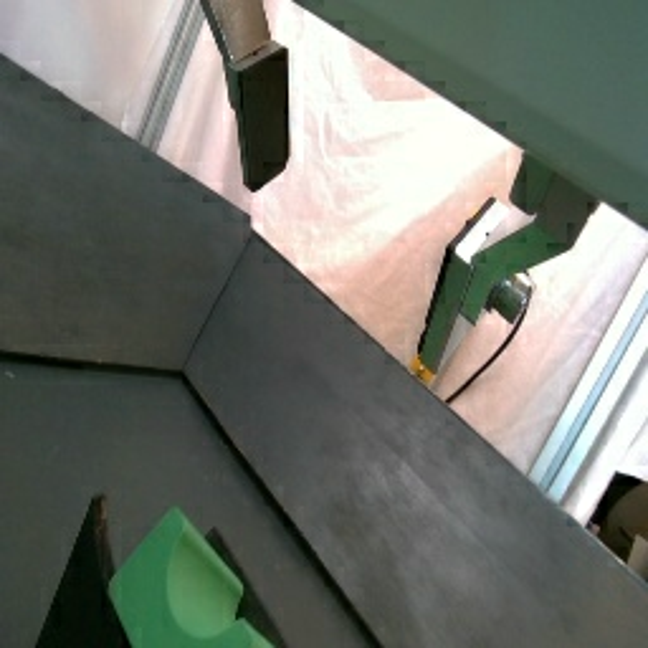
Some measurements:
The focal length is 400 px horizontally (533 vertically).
pixel (87, 135) z-depth	16.3 inches
pixel (388, 337) depth (from camera)	23.0 inches
pixel (213, 140) observed depth	36.1 inches
